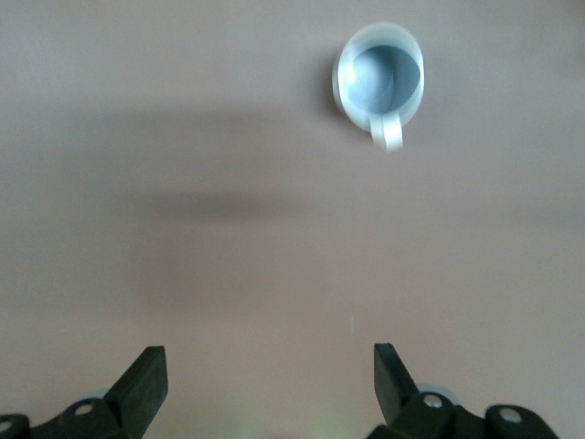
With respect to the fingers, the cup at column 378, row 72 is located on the right.
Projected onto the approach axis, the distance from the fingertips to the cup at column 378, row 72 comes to 25.8 cm.
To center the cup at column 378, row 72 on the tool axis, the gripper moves 10.8 cm right and 19.9 cm up.
